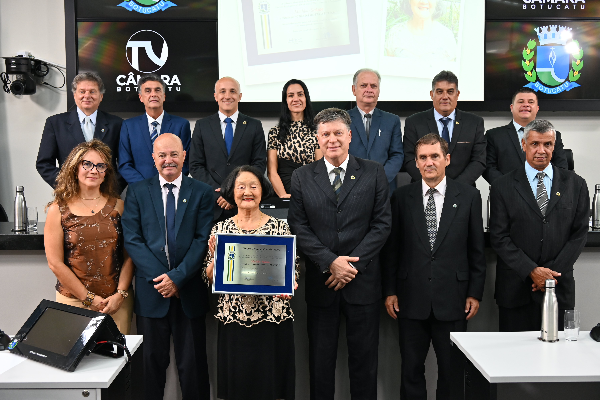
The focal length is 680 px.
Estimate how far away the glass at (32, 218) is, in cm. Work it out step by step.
Edges: (32, 207), (32, 231)
True size ≈ 13.9 cm
Size in the image = 231 − 207 = 24 px
Distance = focal length × true size / size in the image = 680 × 13.9 / 24 = 393.8 cm
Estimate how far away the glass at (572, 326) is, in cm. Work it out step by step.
Edges: (572, 309), (570, 340)
True size ≈ 13.1 cm
Size in the image = √((572 − 570)² + (340 − 309)²) = 31 px
Distance = focal length × true size / size in the image = 680 × 13.1 / 31 = 287.4 cm
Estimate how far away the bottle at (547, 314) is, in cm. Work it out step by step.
Edges: (548, 278), (548, 342)
True size ≈ 27.2 cm
Size in the image = 342 − 278 = 64 px
Distance = focal length × true size / size in the image = 680 × 27.2 / 64 = 289.0 cm
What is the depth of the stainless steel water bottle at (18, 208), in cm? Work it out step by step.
Edges: (22, 186), (18, 231)
True size ≈ 26.6 cm
Size in the image = √((22 − 18)² + (231 − 186)²) = 45 px
Distance = focal length × true size / size in the image = 680 × 26.6 / 45 = 402.0 cm
